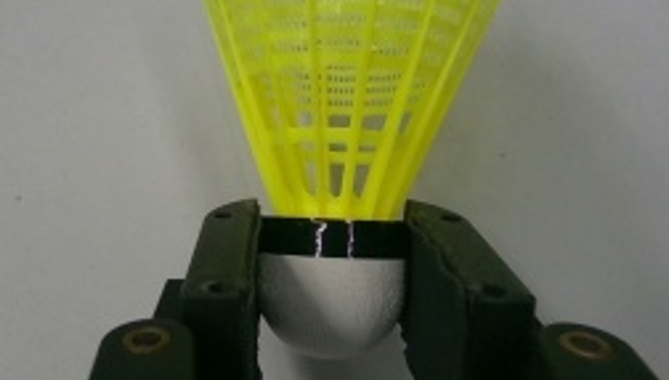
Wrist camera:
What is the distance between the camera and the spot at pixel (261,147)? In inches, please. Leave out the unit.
3.1
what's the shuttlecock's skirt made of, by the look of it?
Moulded plastic mesh
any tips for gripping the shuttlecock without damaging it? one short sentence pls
Hold it by the firm base with light force and avoid squeezing the skirt.
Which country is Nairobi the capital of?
Kenya
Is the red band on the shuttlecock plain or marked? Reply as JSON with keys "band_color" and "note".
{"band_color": "black", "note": "The band isn't red; it's black with thin pale squiggly marks."}
